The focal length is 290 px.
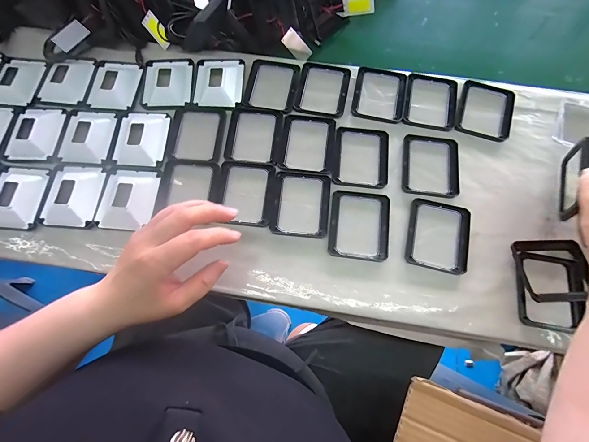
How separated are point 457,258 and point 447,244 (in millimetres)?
18

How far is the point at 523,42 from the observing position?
452mm

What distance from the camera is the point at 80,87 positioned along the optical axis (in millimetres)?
404

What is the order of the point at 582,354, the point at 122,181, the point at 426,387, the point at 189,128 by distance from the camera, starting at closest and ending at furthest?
1. the point at 582,354
2. the point at 426,387
3. the point at 122,181
4. the point at 189,128

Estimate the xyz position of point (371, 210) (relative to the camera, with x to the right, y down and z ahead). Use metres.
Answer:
(0.092, -0.012, 0.352)

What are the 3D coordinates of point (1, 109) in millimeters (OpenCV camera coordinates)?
(-388, -148, 389)

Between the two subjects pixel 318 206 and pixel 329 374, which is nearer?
pixel 318 206

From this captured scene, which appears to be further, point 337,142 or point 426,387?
point 337,142

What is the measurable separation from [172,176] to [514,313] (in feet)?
1.383

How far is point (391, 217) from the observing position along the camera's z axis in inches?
13.61

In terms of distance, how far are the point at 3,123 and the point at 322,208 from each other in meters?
0.427

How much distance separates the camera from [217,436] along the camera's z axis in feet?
0.628

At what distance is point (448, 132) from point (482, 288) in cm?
19.9

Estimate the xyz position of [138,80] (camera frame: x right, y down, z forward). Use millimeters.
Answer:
(-218, -196, 411)

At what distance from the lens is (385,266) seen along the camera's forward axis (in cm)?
33.1

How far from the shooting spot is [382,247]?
339mm

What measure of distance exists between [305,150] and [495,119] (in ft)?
0.840

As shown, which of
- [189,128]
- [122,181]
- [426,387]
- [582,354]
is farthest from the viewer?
[189,128]

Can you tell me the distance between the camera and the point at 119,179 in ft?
1.159

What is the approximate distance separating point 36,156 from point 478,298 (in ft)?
1.803

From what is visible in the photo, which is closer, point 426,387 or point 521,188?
point 426,387

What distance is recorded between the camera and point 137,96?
15.88 inches

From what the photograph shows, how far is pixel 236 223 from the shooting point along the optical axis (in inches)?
13.49
